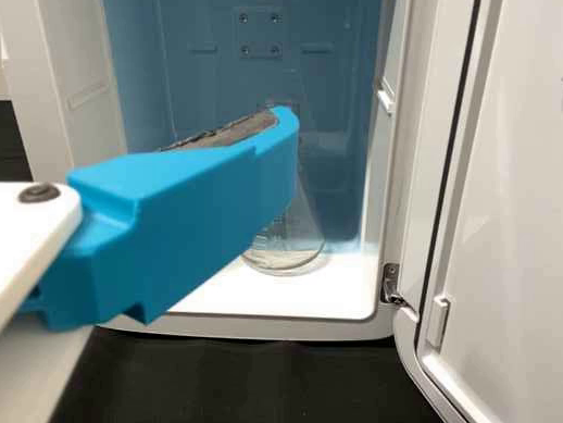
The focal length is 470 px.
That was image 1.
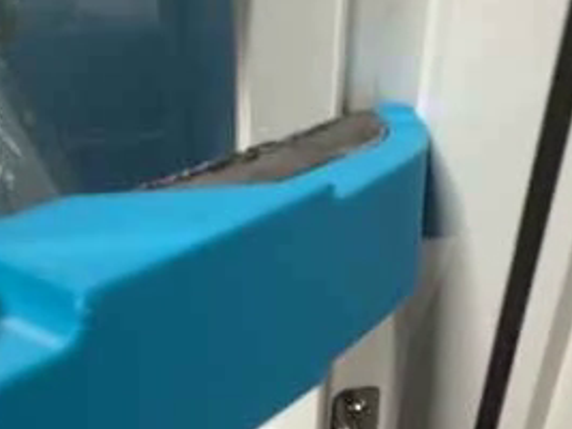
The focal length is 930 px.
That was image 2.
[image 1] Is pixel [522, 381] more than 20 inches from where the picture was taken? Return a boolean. False
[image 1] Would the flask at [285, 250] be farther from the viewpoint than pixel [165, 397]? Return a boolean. True
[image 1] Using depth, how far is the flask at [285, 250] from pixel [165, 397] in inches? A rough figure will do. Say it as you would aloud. Seven inches.
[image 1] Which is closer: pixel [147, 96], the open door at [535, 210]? The open door at [535, 210].
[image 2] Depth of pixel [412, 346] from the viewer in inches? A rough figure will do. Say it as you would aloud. Eight inches.
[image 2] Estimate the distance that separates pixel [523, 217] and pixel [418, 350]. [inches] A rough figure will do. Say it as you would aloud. Two inches.
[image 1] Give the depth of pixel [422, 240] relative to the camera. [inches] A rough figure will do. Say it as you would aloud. Twelve inches.
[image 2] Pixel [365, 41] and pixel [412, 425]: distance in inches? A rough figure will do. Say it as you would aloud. Four inches.
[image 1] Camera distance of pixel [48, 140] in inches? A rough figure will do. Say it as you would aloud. Thirteen inches.
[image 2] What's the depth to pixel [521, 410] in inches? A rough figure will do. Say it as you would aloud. Seven inches.
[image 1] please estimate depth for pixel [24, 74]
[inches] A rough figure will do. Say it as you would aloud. Twelve inches.
